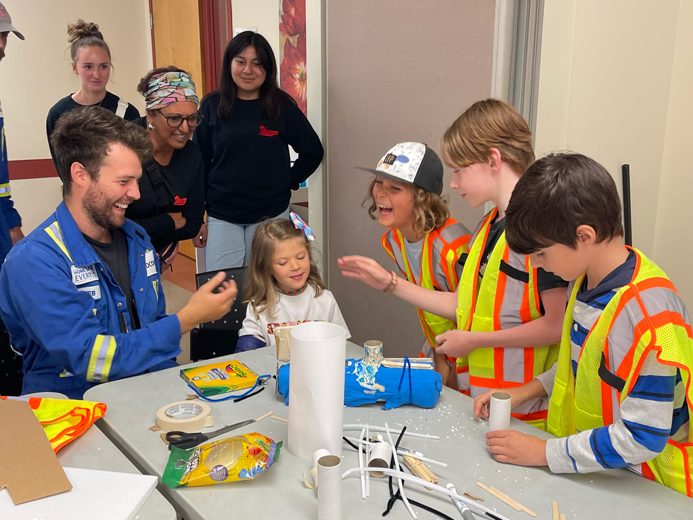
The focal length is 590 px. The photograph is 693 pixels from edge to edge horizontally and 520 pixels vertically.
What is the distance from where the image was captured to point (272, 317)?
2.15m

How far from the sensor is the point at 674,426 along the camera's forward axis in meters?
1.15

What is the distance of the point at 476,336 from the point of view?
1659 mm

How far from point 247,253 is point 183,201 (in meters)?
0.56

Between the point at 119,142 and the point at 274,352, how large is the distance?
2.73 feet

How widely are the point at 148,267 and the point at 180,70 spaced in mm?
1078

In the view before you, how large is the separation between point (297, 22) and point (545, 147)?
2112 mm

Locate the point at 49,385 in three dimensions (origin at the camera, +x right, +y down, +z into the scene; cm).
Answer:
(-91, 38, 179)

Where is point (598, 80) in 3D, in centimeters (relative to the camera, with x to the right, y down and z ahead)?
(100, -71, 232)

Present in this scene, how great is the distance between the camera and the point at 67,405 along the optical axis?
1352 millimetres

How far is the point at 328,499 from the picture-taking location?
38.9 inches

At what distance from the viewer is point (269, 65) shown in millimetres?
2975

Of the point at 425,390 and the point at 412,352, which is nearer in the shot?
the point at 425,390

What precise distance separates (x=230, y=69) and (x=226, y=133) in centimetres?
32

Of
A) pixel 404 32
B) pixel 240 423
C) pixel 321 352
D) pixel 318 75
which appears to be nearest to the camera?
pixel 321 352

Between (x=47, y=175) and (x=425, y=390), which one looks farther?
(x=47, y=175)

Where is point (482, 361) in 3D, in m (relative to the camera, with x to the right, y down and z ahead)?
(0.40, 0.30, 1.73)

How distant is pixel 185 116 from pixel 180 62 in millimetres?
3277

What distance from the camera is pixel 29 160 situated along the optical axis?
16.8 ft

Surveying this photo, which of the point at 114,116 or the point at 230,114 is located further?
the point at 230,114

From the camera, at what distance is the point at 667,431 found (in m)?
1.07

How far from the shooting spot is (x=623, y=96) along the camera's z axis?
7.94 ft

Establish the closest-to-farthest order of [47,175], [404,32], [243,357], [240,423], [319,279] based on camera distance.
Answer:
[240,423], [243,357], [319,279], [404,32], [47,175]
